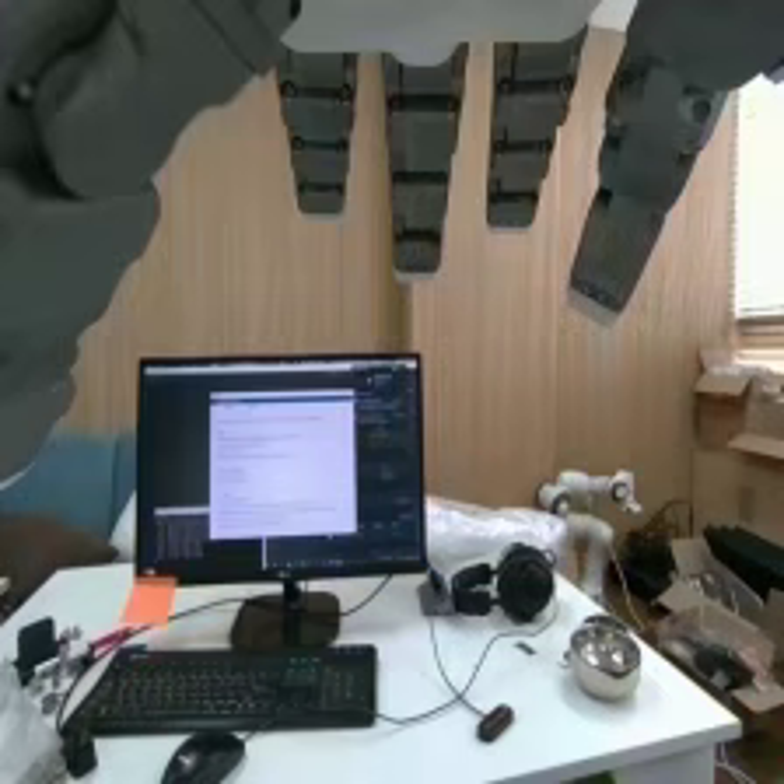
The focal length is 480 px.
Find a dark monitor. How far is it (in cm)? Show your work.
Pixel: (288, 470)
Endpoints: (138, 479), (421, 479)
Span in pixels = 421 - 138 = 283 px
Physical span ≈ 53.6 cm
Depth = focal length * physical span / span in pixels = 480 * 53.6 / 283 = 90.9 cm
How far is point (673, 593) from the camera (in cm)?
234.2
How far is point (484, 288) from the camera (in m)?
2.695
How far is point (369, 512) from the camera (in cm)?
93.8
